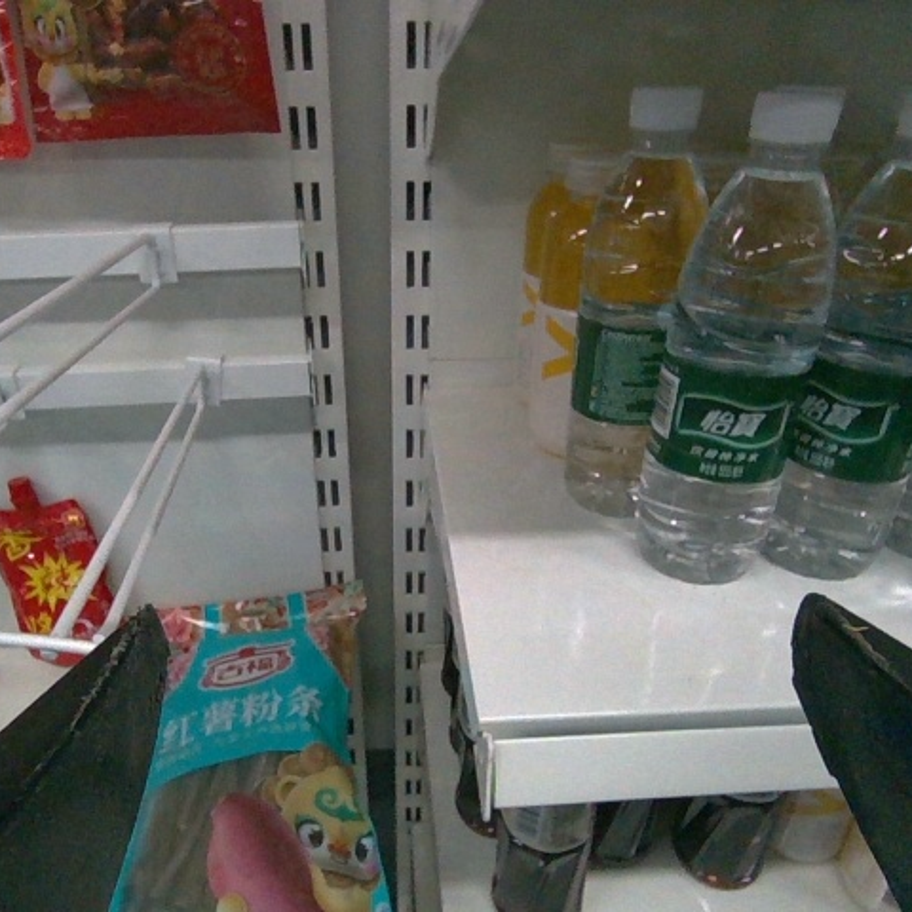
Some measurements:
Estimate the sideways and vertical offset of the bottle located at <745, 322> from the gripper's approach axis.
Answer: right by 136 mm and down by 38 mm
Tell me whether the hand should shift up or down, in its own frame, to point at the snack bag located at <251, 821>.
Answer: down
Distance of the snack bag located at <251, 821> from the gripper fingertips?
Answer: around 449 mm
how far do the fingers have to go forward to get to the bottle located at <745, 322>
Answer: around 236 mm
